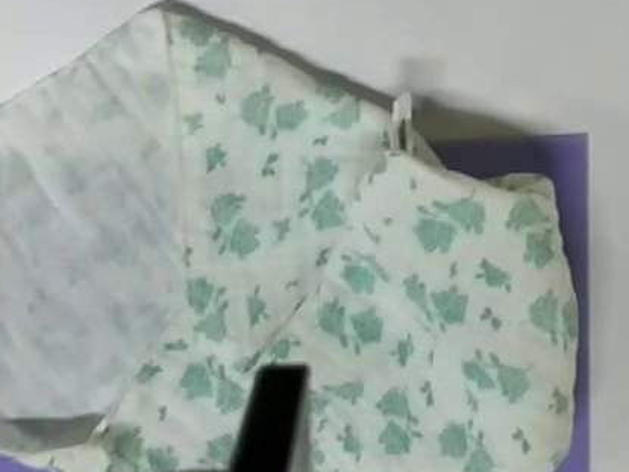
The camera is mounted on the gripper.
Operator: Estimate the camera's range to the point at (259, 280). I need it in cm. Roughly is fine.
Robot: 44
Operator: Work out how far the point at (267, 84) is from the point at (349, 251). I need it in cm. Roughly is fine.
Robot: 7
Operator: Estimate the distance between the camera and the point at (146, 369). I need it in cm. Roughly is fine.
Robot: 45
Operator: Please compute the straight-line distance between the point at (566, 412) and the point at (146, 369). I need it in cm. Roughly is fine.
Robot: 17
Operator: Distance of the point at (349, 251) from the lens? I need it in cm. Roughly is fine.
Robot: 43
